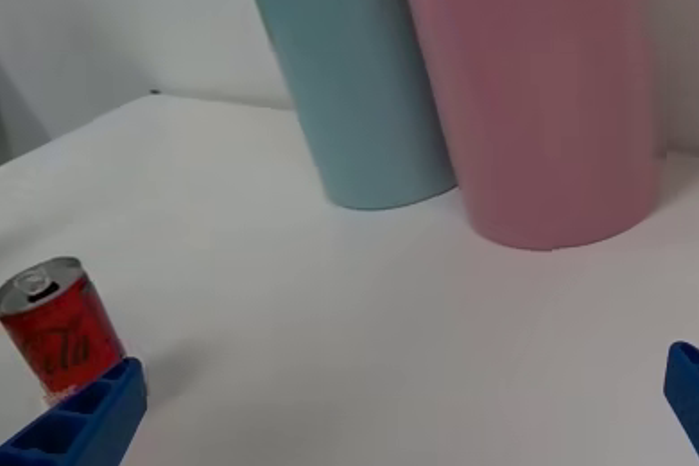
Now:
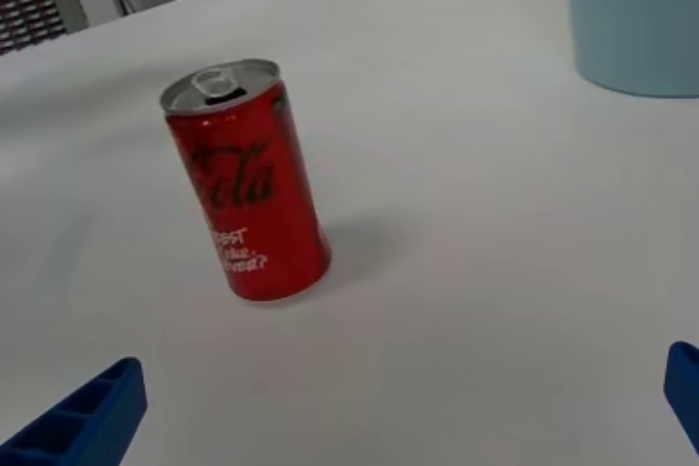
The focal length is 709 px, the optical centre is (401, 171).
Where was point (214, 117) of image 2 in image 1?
[37, 310]
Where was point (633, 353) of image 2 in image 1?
[359, 406]
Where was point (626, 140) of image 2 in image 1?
[359, 250]
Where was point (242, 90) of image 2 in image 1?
[56, 284]
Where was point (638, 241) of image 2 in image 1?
[364, 326]
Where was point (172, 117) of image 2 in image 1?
[4, 316]
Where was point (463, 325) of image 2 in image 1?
[248, 415]
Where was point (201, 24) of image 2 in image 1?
[5, 199]
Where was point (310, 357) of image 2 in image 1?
out of view
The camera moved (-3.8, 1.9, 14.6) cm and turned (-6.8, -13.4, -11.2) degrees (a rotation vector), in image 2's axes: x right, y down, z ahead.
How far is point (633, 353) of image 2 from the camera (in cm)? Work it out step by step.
Same point in image 1: (359, 406)
Lens distortion: small
With the camera's turn undone = (359, 406) rotated by (6.8, 13.4, 11.2) degrees = (488, 321)
Shift in x = 488 − 633 = -145 px
Pixels from centre = 488 − 401 = 87 px
Depth = (focal length × move right − pixels from centre × move ahead) / shift = (709 × (-3.8) − 87 × 14.6) / (-145) = (-2694.2 − 1270.2) / (-145) = -3964.4 / (-145) = 27.3 cm
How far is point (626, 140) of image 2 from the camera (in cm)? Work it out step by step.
Same point in image 1: (359, 250)
Lens distortion: small
With the camera's turn undone = (359, 250) rotated by (6.8, 13.4, 11.2) degrees = (519, 173)
Shift in x = 519 − 626 = -107 px
Pixels from centre = 519 − 401 = 118 px
Depth = (focal length × move right − pixels from centre × move ahead) / shift = (709 × (-3.8) − 118 × 14.6) / (-107) = (-2694.2 − 1722.8) / (-107) = -4417 / (-107) = 41.3 cm
